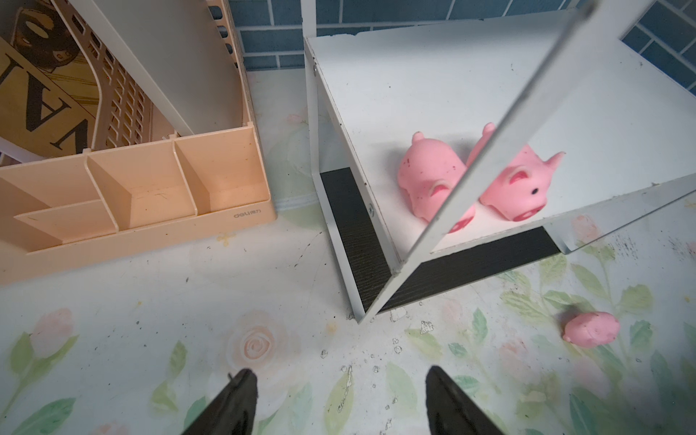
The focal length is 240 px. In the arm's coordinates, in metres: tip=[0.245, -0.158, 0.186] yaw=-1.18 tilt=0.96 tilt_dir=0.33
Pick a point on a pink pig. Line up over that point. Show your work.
Pink pig: at (431, 169)
Spot straight below the gripper: (325, 371)
Offset right in the picture ~ 0.043 m
Offset up in the picture ~ 0.080 m
Picture right, in the arm's axes = (cos(yaw), sin(yaw)) = (cos(-1.18), sin(-1.18)) = (0.381, -0.925)
Picture up, in the arm's axes = (-sin(yaw), cos(yaw)) = (0.925, 0.381)
Move = offset right * picture right + offset up * picture up = 0.043 * (0.381, -0.925) + 0.080 * (0.925, 0.381) = (0.090, -0.009) m
New position = tip + move = (0.245, -0.158) + (0.090, -0.009) = (0.335, -0.167) m
Distance to move = sqrt(0.090**2 + (-0.009)**2) = 0.090 m
Lined up before the move (within 0.02 m)? 0.090 >= 0.02, so no
